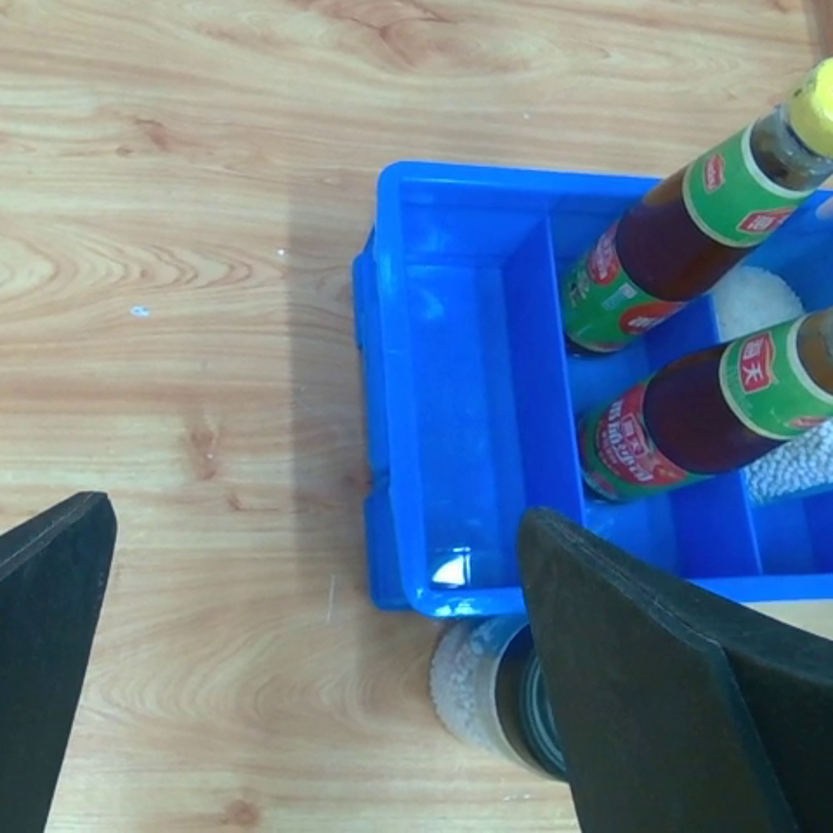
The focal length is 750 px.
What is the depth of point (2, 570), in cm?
10.2
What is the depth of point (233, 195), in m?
0.413
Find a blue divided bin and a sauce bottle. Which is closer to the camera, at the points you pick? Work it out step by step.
Blue divided bin: at (478, 389), depth ≈ 40.4 cm
Sauce bottle: at (703, 217), depth ≈ 29.2 cm
Comparison: 29.2 < 40.4
Closer to the camera: sauce bottle
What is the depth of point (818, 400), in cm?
25.0
